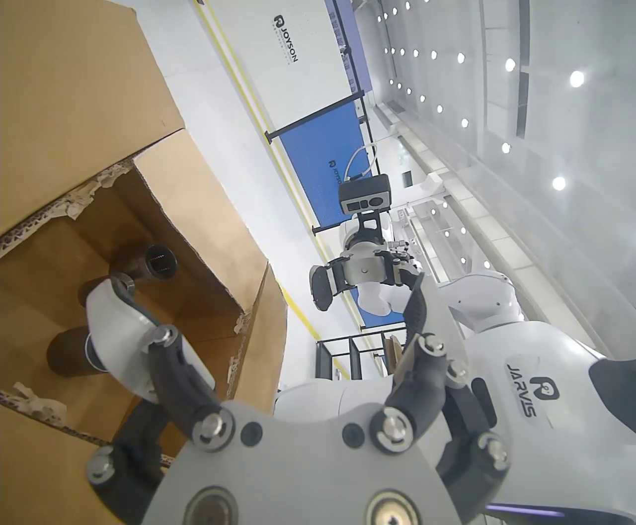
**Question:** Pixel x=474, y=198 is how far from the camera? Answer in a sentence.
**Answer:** Relative to the camera, pixel x=474, y=198 sits at a depth of 5.760m.

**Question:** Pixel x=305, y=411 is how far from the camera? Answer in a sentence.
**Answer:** Relative to the camera, pixel x=305, y=411 sits at a depth of 0.486m.

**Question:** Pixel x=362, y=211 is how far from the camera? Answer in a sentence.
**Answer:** Relative to the camera, pixel x=362, y=211 sits at a depth of 0.328m.

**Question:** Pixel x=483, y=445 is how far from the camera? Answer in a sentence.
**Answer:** Relative to the camera, pixel x=483, y=445 sits at a depth of 0.066m.

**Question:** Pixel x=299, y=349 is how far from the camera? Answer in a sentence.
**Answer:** Relative to the camera, pixel x=299, y=349 sits at a depth of 2.335m.

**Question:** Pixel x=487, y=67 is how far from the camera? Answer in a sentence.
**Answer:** Relative to the camera, pixel x=487, y=67 sits at a depth of 4.082m.

